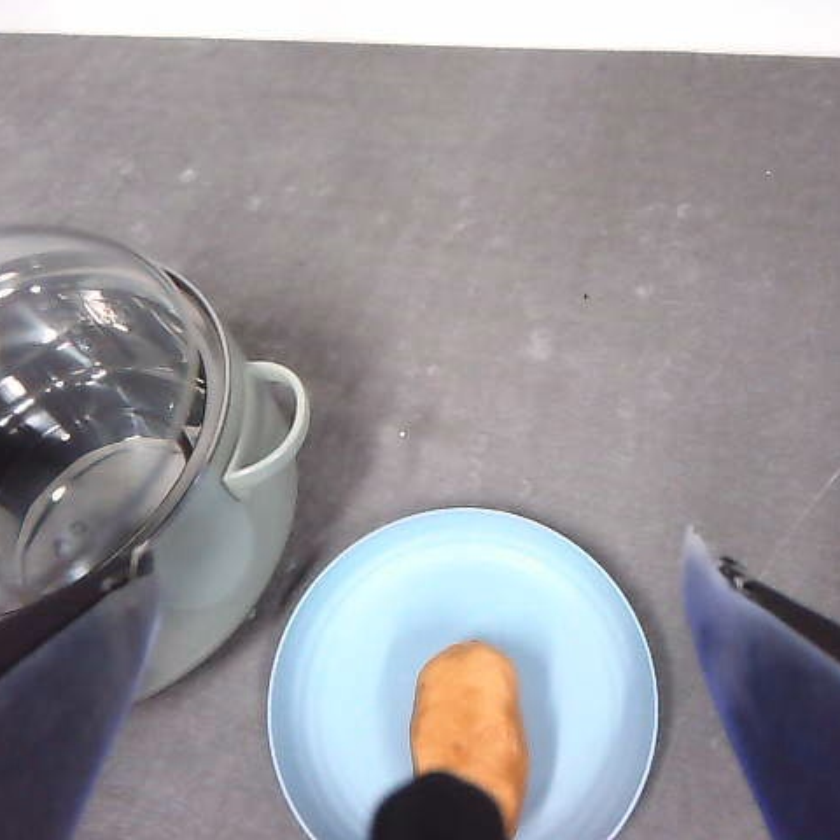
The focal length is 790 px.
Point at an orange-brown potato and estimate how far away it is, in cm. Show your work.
Pixel: (468, 725)
Edges: (412, 738), (524, 738)
Size in the image = 524 - 412 = 112 px
Real size ≈ 5.4 cm
Distance = focal length · real size / size in the image = 790 · 5.4 / 112 = 38.1 cm
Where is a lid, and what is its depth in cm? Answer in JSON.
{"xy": [32, 441], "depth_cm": 45.6}
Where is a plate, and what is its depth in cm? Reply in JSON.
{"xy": [440, 578], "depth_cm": 43.3}
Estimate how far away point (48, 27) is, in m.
0.765
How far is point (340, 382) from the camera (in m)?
0.511
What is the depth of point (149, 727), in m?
0.417
